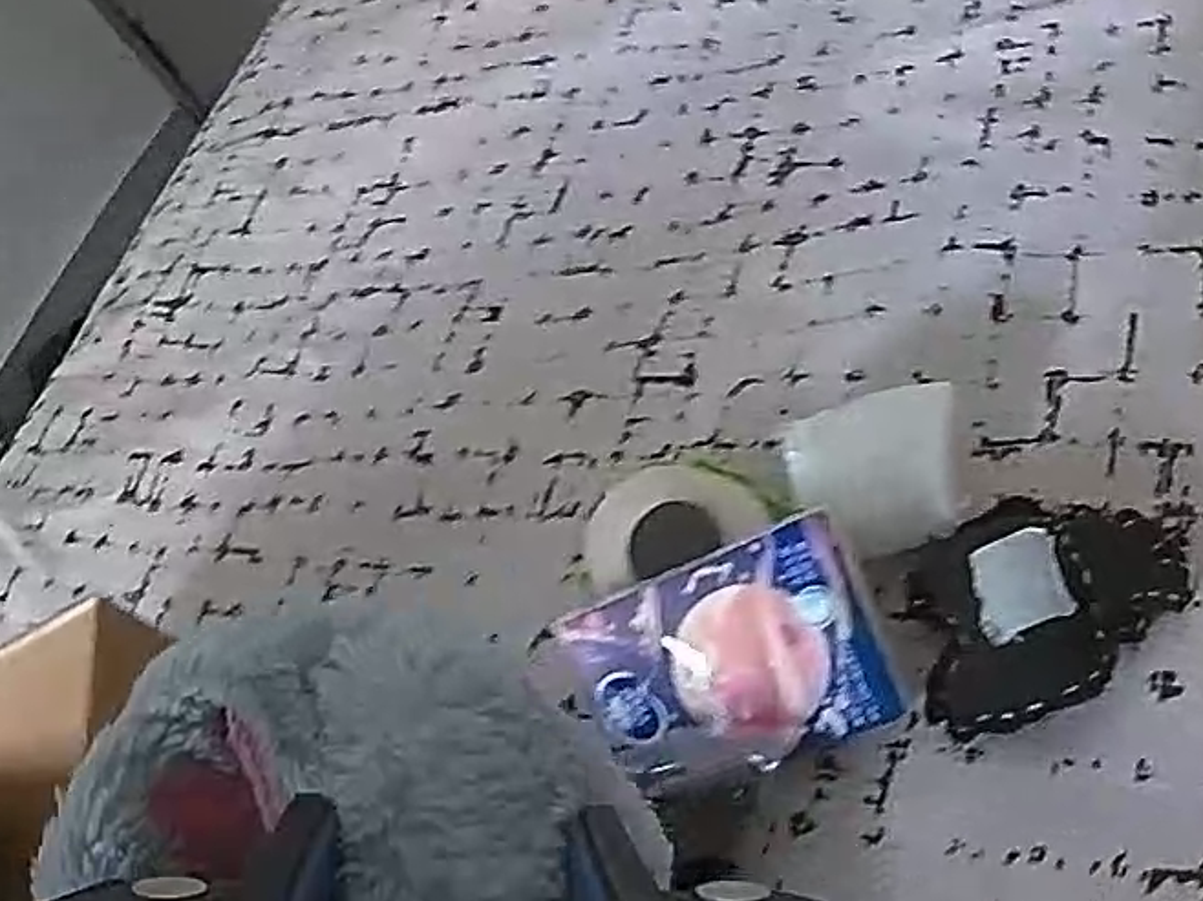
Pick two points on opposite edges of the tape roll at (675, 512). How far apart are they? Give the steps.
Real span: about 4.4 cm
Edge pixels: (588, 550), (744, 483)
Span in the image = sqrt((744 - 588)^2 + (550 - 483)^2) = 170 px
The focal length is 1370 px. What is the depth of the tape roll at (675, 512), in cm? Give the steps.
Depth = focal length * real span / span in the image = 1370 * 4.4 / 170 = 35.5 cm
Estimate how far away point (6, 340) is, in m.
1.634
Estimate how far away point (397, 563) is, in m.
0.449
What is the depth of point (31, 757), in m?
0.402
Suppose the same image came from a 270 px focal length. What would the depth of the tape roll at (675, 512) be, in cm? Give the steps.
Depth = focal length * real span / span in the image = 270 * 4.4 / 170 = 7.0 cm
